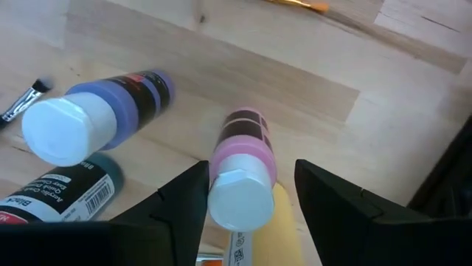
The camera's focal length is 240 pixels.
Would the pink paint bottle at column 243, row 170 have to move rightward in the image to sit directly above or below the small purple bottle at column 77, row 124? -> no
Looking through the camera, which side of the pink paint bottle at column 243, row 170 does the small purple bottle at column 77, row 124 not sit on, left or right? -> right
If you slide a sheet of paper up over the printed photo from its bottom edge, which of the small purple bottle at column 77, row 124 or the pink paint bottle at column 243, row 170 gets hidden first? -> the pink paint bottle
